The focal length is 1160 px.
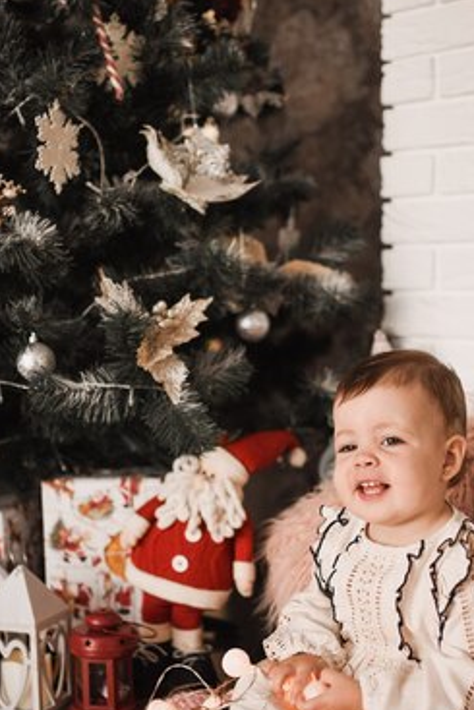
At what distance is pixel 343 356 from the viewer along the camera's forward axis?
10.8ft

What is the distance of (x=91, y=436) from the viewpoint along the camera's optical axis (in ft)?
8.30

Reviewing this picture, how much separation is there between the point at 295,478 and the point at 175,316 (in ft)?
2.68

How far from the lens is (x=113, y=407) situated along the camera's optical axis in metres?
2.32

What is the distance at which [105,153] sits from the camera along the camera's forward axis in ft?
8.20

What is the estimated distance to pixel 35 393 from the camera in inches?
91.4

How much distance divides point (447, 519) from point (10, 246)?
101 cm

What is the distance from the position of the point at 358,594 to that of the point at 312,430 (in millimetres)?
919

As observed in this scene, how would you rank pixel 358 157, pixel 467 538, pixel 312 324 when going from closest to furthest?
pixel 467 538
pixel 312 324
pixel 358 157

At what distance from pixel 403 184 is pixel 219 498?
0.92 m

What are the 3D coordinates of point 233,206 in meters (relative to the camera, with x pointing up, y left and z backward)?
(0.33, 0.01, -2.63)

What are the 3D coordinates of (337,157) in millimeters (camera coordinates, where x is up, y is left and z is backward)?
(555, -285, -3318)

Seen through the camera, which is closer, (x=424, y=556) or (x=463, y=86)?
(x=424, y=556)

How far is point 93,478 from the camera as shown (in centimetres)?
242

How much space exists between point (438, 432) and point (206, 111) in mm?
1131

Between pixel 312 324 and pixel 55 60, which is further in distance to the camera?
pixel 312 324

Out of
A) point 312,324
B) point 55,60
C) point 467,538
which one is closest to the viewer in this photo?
point 467,538

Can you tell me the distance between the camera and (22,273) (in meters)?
2.33

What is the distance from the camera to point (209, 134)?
2.51 metres

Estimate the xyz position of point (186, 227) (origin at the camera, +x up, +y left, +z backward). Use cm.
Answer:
(27, 11, -248)

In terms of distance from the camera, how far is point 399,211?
2748mm

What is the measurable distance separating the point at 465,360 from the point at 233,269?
60 centimetres

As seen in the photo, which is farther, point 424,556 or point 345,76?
point 345,76
